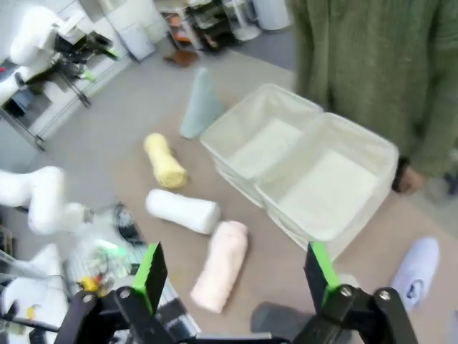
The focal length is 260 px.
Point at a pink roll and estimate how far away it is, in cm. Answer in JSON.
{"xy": [227, 244], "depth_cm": 58.3}
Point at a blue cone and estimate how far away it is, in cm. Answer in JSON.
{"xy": [205, 107], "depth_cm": 87.8}
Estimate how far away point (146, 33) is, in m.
3.588
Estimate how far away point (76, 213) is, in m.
0.793
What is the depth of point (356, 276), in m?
0.516
